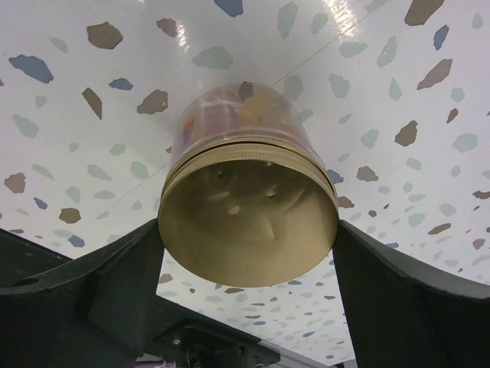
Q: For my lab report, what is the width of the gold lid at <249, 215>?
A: About 7.6 cm
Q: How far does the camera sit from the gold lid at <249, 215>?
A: About 13.2 cm
